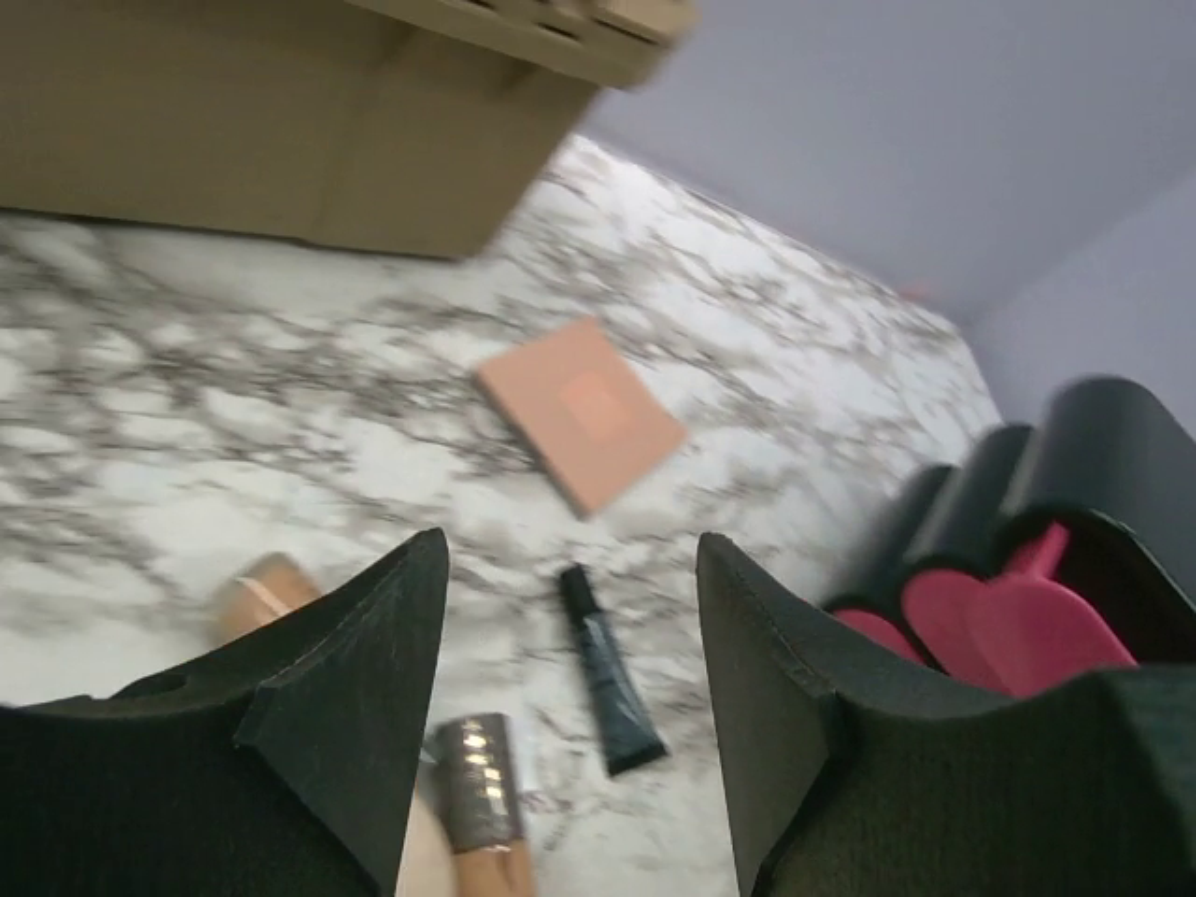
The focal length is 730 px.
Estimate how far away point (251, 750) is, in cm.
6.8
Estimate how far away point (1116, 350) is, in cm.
73.2
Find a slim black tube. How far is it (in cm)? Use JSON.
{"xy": [632, 742], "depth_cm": 32.9}
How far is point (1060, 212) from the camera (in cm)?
73.6
